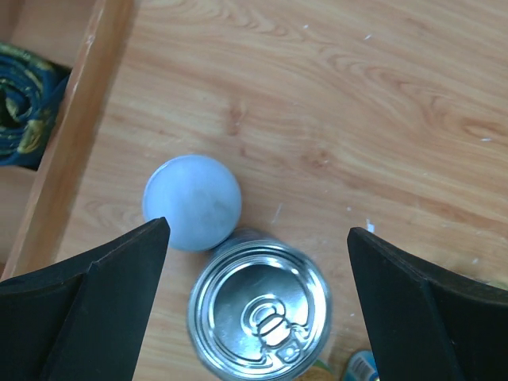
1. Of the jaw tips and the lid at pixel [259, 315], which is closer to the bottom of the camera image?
the lid at pixel [259, 315]
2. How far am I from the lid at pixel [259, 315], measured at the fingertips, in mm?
60
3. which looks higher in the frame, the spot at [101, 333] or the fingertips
the fingertips
